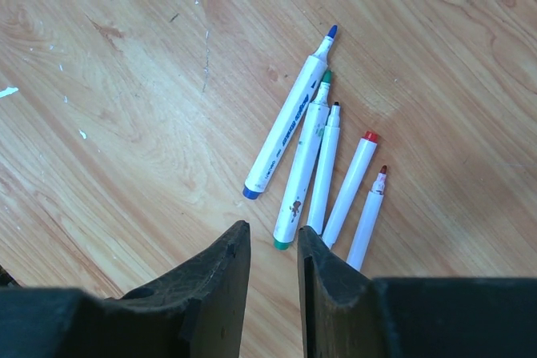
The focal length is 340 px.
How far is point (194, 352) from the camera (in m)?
0.06
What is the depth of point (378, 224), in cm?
21.3
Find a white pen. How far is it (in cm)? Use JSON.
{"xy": [302, 91], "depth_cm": 19.7}
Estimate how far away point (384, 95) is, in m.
0.20
